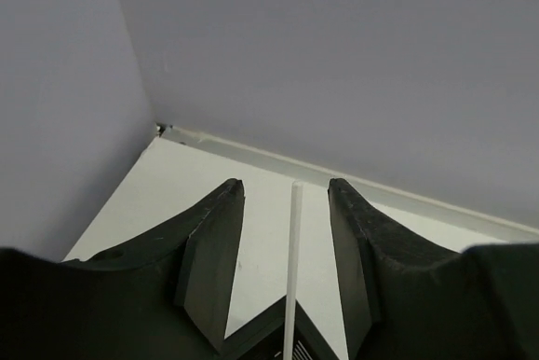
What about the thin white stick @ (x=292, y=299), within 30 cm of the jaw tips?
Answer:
Yes
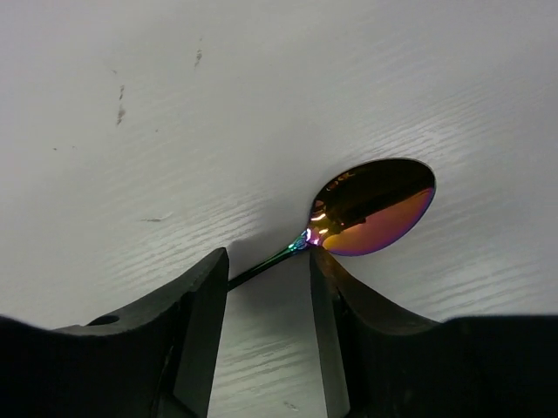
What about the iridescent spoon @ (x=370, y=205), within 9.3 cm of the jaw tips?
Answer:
Yes
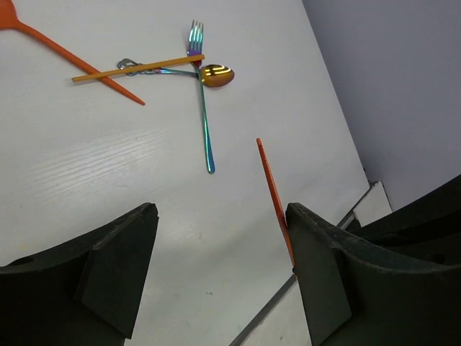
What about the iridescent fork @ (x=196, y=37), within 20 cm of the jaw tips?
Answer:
No
